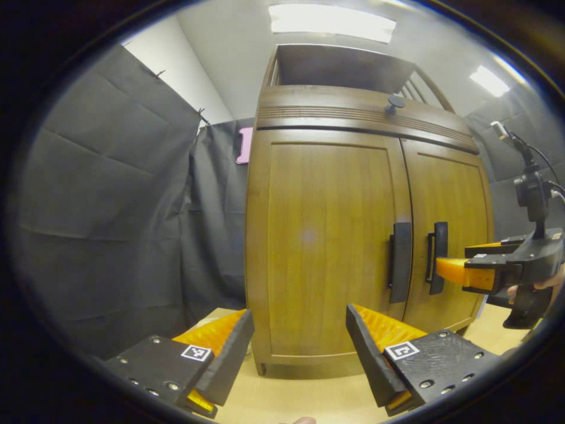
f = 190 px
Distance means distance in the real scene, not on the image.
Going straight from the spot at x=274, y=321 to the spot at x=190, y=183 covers one hundred two centimetres.
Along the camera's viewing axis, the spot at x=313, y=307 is twenty-four centimetres out.
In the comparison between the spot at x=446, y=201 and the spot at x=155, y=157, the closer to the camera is the spot at x=446, y=201.
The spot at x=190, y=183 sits one hundred two centimetres from the camera.
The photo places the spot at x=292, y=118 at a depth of twenty-seven centimetres.
